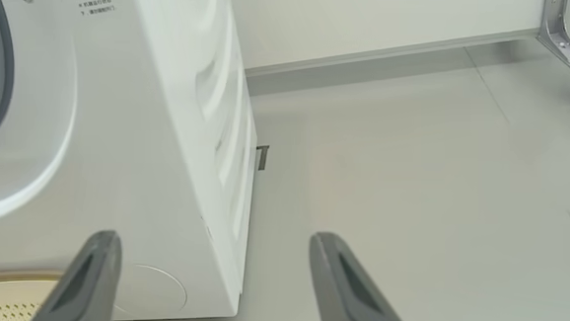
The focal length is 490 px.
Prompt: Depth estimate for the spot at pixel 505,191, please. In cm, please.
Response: The depth is 74.9 cm.

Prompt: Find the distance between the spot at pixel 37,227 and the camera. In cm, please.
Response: It's 48.4 cm away.

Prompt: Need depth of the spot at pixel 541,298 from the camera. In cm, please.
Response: About 58.3 cm from the camera.

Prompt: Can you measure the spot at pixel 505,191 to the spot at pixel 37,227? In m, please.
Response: 0.633 m

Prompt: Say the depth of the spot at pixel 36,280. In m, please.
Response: Roughly 0.508 m.

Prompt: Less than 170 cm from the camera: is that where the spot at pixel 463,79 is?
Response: yep

